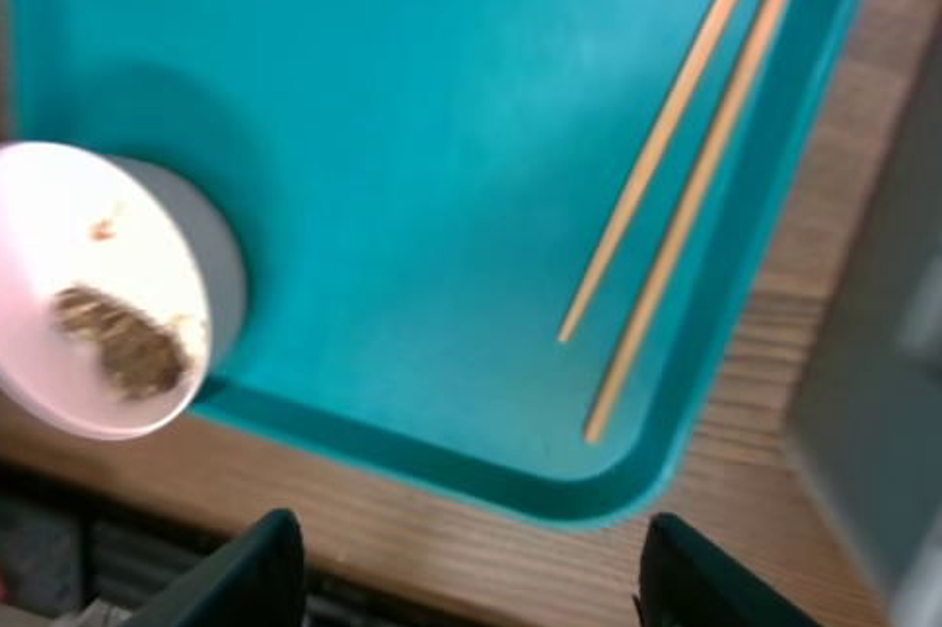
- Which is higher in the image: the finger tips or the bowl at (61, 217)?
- In the image, the bowl at (61, 217) appears higher than the finger tips.
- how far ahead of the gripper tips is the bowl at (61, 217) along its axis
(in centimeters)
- Roughly 19 centimeters.
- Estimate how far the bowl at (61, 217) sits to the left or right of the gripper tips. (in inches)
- Close to 7 inches left.
